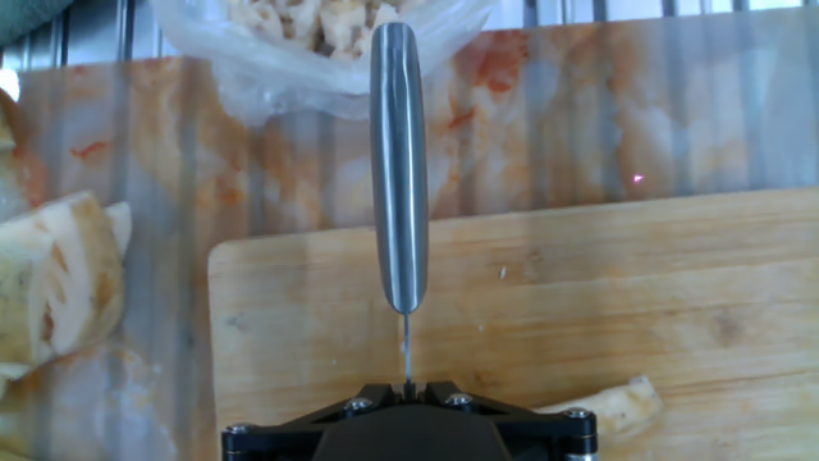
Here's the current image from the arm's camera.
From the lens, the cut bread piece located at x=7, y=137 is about 33.6cm away.
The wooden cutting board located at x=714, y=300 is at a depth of 30.0cm.
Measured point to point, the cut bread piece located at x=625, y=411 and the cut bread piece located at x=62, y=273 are 28.5cm apart.
